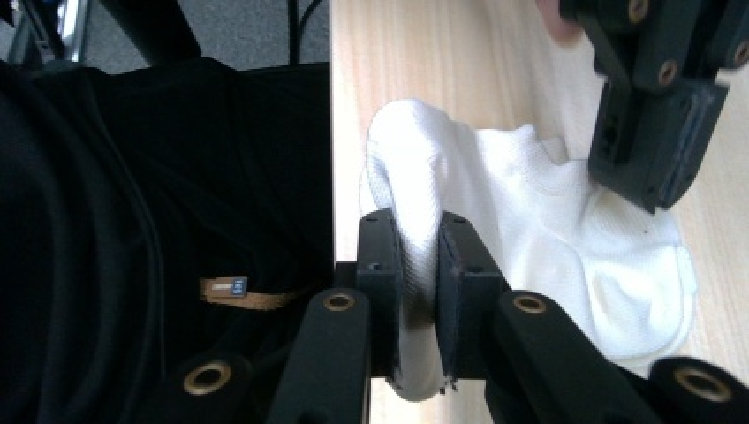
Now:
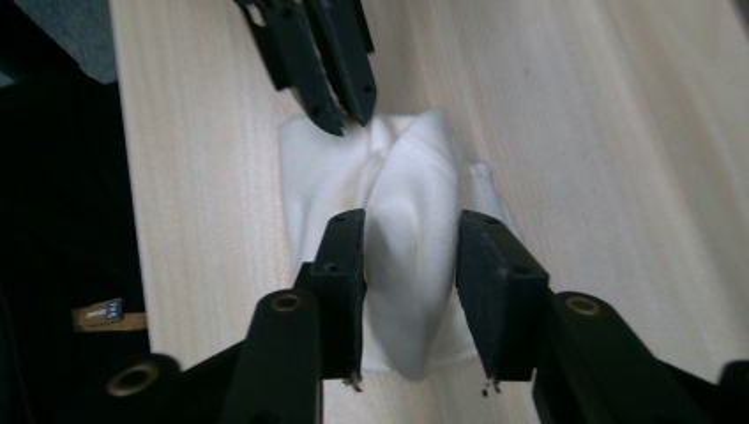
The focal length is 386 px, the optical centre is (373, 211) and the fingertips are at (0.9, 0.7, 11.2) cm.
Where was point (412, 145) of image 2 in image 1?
[694, 200]
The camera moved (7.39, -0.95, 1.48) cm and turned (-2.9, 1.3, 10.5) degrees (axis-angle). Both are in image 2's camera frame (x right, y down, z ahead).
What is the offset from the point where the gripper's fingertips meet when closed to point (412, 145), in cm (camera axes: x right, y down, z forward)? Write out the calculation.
In image 1: (694, 200)
Lens distortion: small
Corrected for the turn = (694, 200) rotated by (2.9, -1.3, -10.5) degrees = (672, 124)
Disparity in x = 672 − 412 = 260 px
Pixels from centre = 672 − 373 = 299 px
Depth = (focal length × move right − pixels from centre × move ahead) ÷ disparity = (386 × 7.39 − 299 × 1.48) ÷ 260 = (2852.54 − 442.52) ÷ 260 = 2410.02 ÷ 260 = 9.3 cm
Right of the camera = (x − centre x) × depth ÷ focal length = (412 − 373) × 9.3 ÷ 386 = 0.9 cm
Down from the camera = (y − centre y) × depth ÷ focal length = (145 − 211) × 9.3 ÷ 386 = -1.6 cm
From the fingertips = (right, down, depth) − fingertips = (0.9, -1.6, 9.3) − (0.9, 0.7, 11.2) = (0.0, -2.3, -1.9) cm
Between the fingers? no
